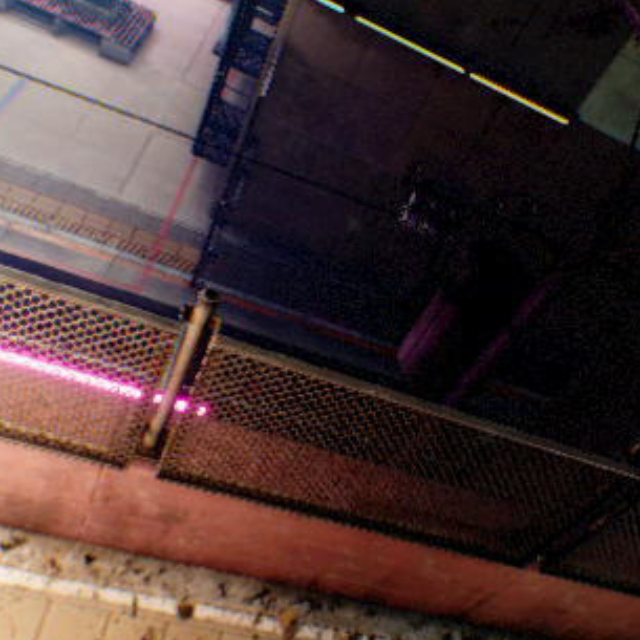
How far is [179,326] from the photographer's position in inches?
119

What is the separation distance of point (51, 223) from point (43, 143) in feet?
8.49

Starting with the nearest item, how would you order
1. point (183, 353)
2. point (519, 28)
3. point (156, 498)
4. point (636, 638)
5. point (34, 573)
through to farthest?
point (183, 353) < point (156, 498) < point (34, 573) < point (636, 638) < point (519, 28)

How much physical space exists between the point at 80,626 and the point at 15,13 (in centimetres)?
1908

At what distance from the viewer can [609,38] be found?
12472mm

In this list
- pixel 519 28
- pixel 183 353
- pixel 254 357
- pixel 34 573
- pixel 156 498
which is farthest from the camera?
pixel 519 28

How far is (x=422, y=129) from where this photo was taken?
1430cm

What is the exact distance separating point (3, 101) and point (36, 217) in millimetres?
3833

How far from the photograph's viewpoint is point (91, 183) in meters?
15.9

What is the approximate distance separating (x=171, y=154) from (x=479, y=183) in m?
7.87

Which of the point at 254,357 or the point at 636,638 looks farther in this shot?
the point at 636,638

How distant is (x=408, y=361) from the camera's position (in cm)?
727

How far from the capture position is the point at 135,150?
56.5 ft

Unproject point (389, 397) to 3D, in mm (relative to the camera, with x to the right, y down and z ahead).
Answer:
(349, 372, 3185)

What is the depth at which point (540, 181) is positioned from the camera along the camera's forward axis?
48.7 feet

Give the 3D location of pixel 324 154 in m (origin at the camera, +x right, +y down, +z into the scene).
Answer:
(0.19, -3.68, 15.03)

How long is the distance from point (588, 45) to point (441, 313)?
29.3 feet

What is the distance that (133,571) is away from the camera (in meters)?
4.53

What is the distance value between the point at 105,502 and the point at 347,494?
1435mm

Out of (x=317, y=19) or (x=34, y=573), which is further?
(x=317, y=19)

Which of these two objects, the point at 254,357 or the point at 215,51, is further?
the point at 215,51

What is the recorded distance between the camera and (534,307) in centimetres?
554

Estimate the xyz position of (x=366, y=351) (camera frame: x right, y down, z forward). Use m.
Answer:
(1.17, 0.74, 15.57)
